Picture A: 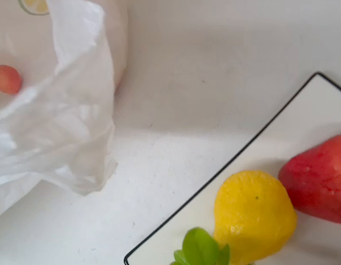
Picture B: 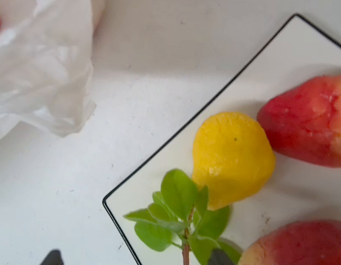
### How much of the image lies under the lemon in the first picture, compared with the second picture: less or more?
less

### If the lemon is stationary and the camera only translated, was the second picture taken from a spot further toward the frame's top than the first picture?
no

